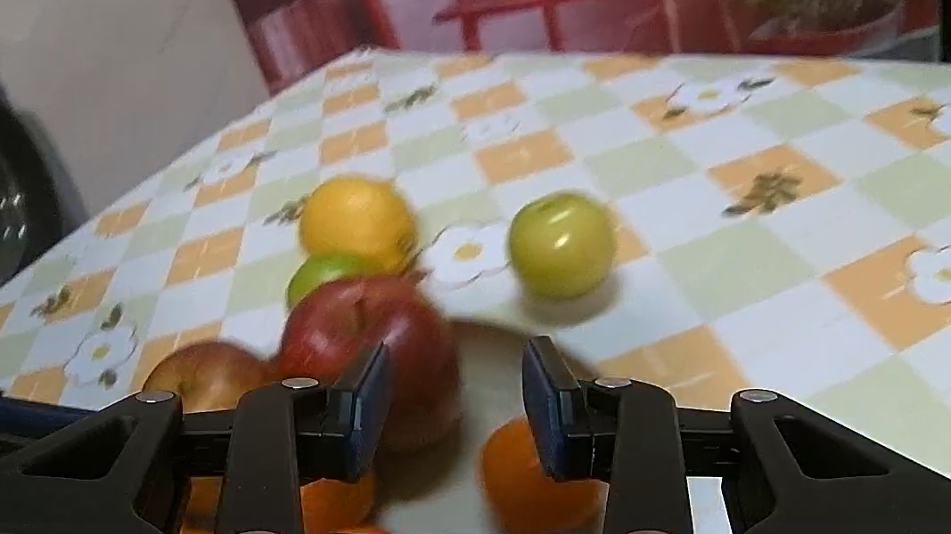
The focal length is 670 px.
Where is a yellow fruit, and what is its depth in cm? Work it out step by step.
Pixel: (358, 215)
Edges: (303, 206), (416, 234)
Size in the image = √((416 - 303)² + (234 - 206)²) = 116 px
Actual size ≈ 5.9 cm
Depth = focal length × actual size / size in the image = 670 × 5.9 / 116 = 34.1 cm
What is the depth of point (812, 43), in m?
1.041
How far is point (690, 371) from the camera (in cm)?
23.4
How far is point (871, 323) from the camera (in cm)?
21.8
